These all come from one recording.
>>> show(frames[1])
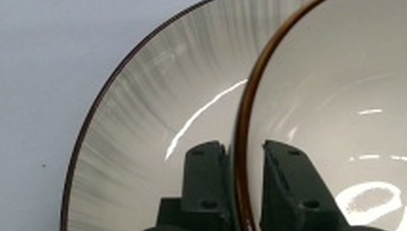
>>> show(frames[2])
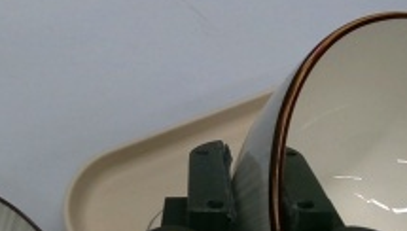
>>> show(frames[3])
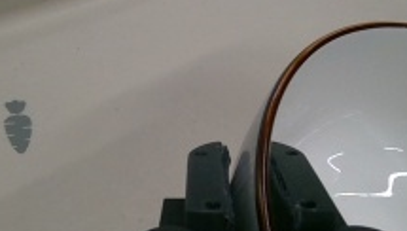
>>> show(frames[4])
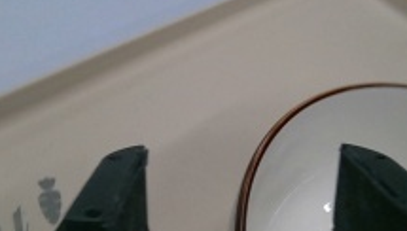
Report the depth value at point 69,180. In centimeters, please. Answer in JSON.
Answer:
{"value_cm": 16.1}
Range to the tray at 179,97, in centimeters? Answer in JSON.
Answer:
{"value_cm": 19.8}
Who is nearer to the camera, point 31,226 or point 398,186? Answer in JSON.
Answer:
{"value": "point 398,186"}
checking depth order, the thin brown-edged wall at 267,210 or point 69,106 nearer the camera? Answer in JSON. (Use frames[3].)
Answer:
{"value": "thin brown-edged wall at 267,210"}
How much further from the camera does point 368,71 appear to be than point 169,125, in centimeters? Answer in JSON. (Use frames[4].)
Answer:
{"value_cm": 5.0}
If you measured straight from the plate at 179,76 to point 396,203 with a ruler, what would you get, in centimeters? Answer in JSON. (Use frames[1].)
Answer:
{"value_cm": 8.8}
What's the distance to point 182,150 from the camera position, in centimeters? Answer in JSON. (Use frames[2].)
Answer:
{"value_cm": 22.7}
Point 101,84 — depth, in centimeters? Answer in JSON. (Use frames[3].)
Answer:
{"value_cm": 15.4}
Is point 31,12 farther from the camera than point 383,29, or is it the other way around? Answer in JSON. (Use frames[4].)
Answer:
{"value": "point 383,29"}
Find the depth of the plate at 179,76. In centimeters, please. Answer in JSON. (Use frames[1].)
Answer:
{"value_cm": 14.6}
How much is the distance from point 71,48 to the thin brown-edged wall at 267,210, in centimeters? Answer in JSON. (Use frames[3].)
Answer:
{"value_cm": 11.2}
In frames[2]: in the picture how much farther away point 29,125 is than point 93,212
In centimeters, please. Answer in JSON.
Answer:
{"value_cm": 3.1}
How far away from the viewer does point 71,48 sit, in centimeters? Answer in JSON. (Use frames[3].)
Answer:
{"value_cm": 15.9}
